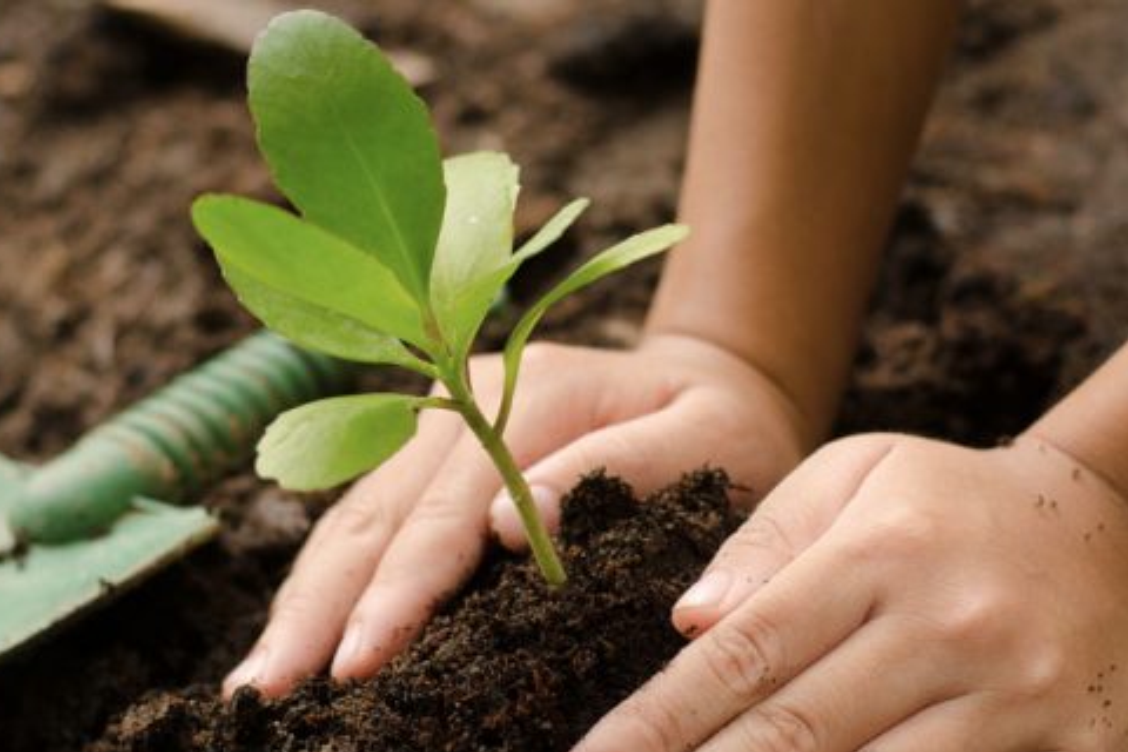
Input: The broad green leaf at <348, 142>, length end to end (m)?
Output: 0.058 m
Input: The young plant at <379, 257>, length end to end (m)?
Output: 0.115 m
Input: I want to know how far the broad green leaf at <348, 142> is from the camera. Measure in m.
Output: 0.439 m
